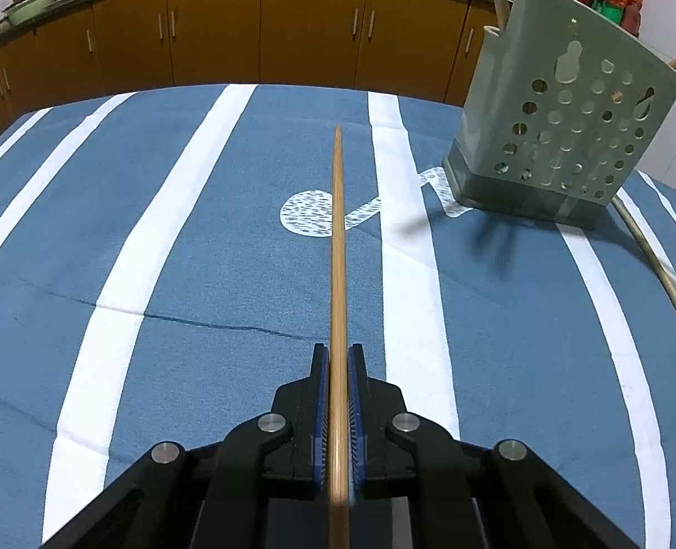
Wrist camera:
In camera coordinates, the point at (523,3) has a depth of 10 centimeters.
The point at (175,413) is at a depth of 11 centimeters.
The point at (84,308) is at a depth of 13 centimeters.
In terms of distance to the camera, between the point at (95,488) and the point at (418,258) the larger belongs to the point at (418,258).
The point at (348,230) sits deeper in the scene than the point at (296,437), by 10 centimeters.
